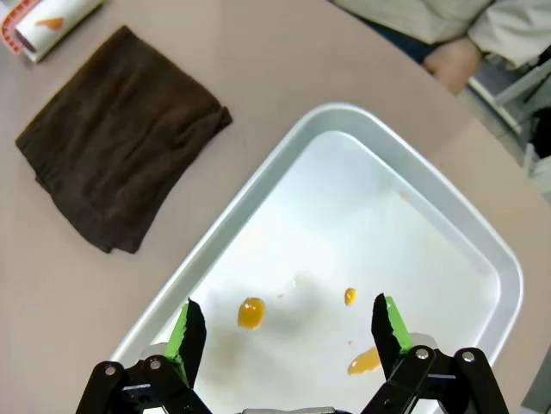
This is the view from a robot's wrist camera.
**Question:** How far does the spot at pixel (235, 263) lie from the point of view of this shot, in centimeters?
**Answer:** Its depth is about 24.4 cm.

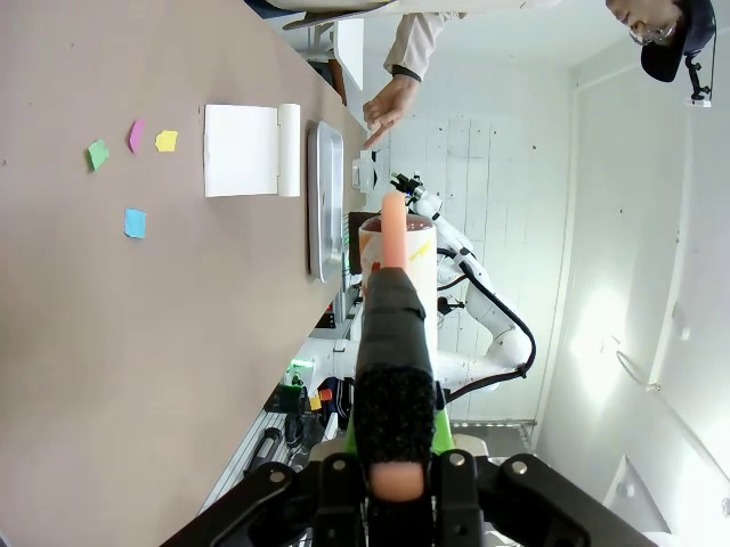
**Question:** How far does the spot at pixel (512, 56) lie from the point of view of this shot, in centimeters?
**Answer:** Its depth is about 326.6 cm.

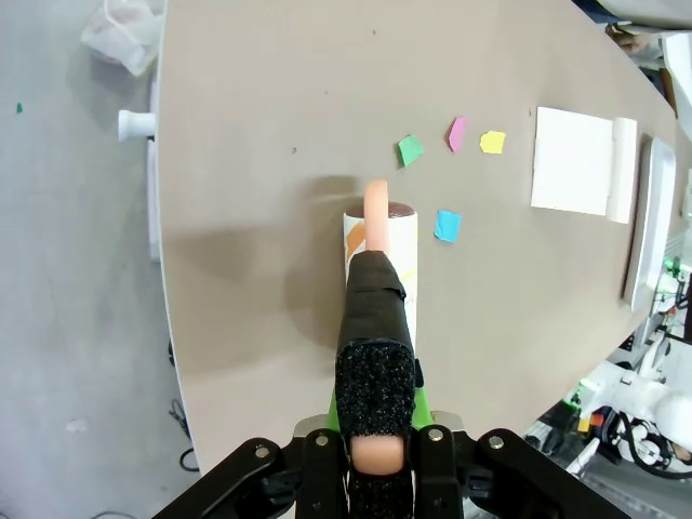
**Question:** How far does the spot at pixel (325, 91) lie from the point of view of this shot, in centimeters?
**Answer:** Its depth is about 21.8 cm.

